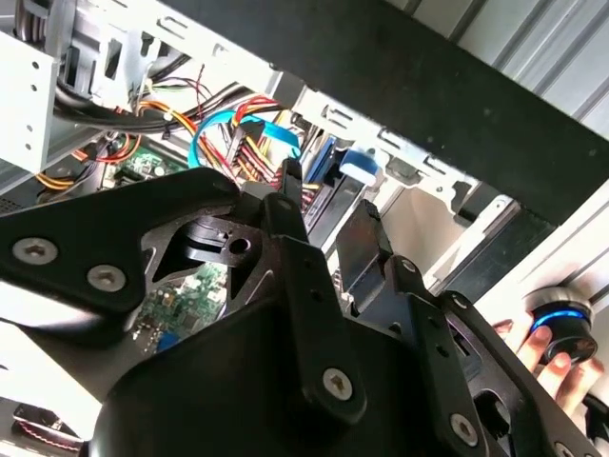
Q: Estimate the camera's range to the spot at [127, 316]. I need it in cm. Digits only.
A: 6.5
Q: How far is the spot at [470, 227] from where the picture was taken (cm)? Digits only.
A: 17.2
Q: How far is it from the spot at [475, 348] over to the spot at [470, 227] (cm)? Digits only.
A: 8.1
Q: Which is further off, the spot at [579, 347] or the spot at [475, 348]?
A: spot at [579, 347]
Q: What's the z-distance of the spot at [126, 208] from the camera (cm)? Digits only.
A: 8.3
